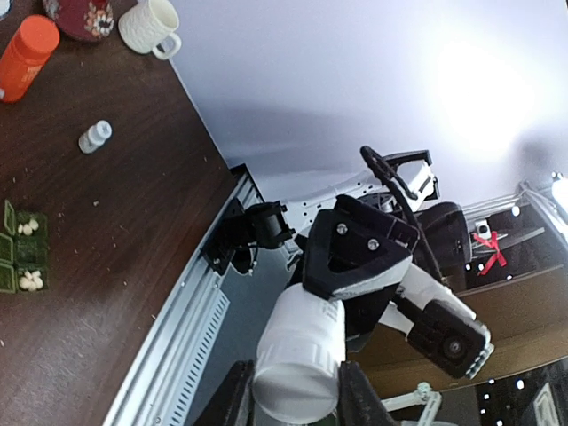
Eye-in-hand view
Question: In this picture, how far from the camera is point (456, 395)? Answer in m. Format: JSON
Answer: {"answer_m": 2.567}

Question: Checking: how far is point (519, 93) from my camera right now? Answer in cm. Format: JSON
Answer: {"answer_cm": 52.8}

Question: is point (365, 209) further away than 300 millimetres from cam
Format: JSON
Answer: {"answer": false}

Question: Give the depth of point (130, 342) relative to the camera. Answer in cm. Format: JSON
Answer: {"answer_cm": 34.6}

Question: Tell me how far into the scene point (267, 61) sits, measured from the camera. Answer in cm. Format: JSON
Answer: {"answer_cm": 60.9}

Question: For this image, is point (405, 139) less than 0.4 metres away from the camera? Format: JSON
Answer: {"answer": false}

